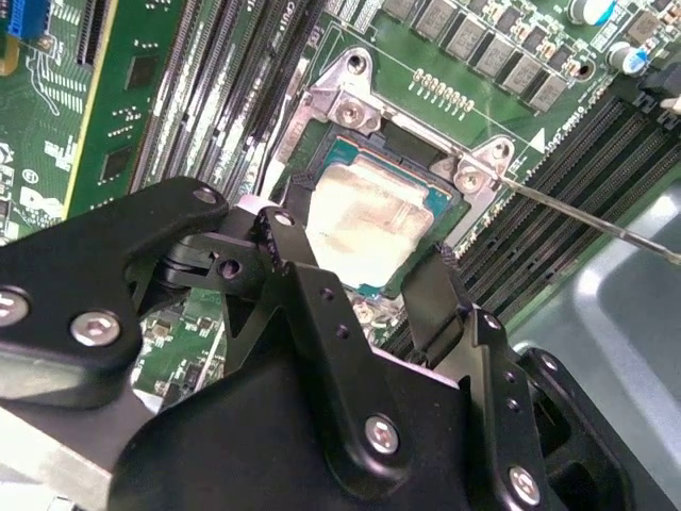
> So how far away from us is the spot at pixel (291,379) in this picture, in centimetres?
That's 7.1 centimetres.
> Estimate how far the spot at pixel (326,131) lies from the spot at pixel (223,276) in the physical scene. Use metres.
Looks like 0.060 metres.
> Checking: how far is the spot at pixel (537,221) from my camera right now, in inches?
Around 6.1 inches.
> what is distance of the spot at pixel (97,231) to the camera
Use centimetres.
7.5 centimetres.
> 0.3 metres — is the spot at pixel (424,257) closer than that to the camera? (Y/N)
Y
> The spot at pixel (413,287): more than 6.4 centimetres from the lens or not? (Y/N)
Y
